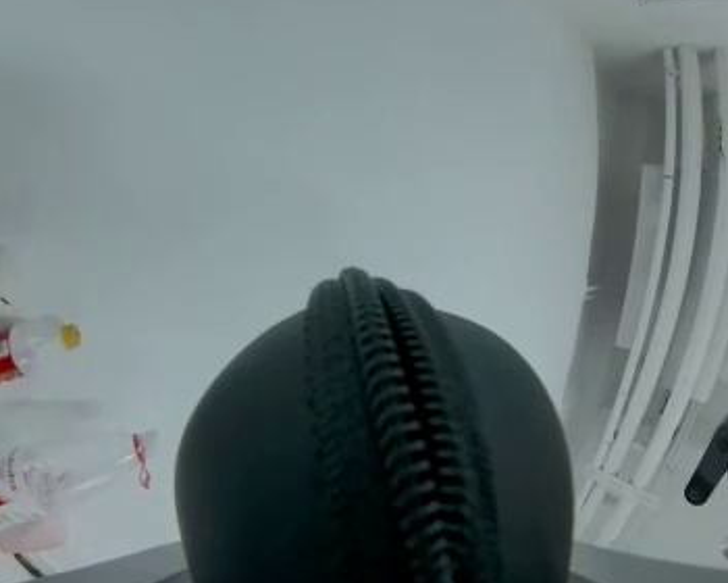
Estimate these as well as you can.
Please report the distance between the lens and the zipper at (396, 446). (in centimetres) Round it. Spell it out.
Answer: Seven centimetres.
